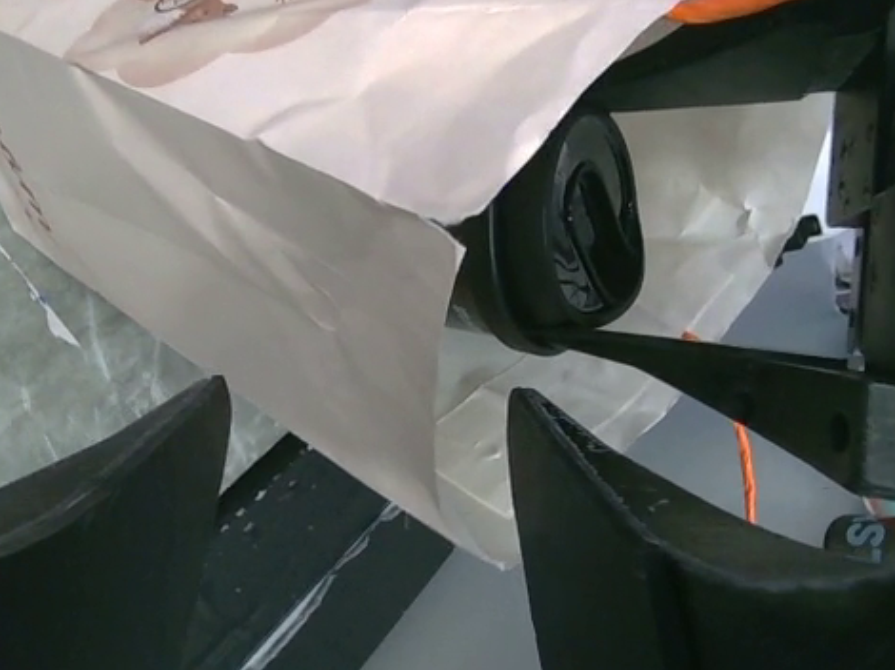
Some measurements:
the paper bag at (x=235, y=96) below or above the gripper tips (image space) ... above
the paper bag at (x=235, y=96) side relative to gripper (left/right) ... left
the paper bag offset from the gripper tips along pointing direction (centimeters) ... 5.3
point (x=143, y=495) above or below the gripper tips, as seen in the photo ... below
